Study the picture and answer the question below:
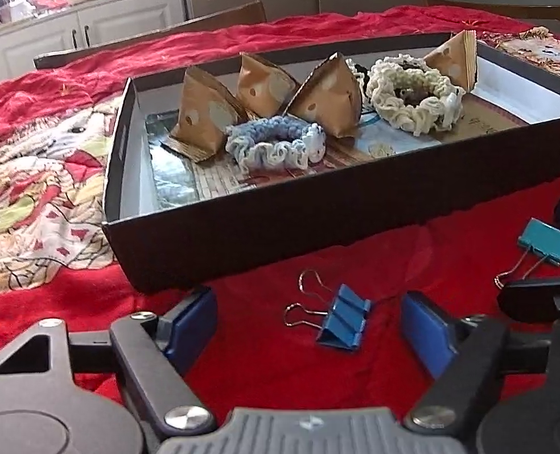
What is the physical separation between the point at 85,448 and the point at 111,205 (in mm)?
147

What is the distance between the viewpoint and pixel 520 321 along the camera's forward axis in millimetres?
150

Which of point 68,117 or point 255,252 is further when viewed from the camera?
point 68,117

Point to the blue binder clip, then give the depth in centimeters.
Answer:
(338, 317), 15.9 centimeters

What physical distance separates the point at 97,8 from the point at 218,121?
5.350 ft

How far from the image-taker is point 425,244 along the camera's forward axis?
0.20 meters

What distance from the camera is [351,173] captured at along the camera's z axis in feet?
0.58

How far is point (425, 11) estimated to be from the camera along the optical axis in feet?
2.03

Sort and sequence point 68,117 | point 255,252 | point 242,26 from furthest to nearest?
point 242,26, point 68,117, point 255,252

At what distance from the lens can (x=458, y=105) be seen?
0.859 ft

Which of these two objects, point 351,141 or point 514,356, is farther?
point 351,141

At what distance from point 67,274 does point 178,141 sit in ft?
0.41

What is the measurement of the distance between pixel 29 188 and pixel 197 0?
1.22 meters

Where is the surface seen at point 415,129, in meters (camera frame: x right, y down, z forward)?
(0.086, -0.062, 0.257)

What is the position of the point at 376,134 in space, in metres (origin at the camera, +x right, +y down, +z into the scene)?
(0.065, -0.062, 0.275)

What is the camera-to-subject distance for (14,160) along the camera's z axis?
12.86 inches

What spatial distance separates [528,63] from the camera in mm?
292

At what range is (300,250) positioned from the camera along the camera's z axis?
19.5cm
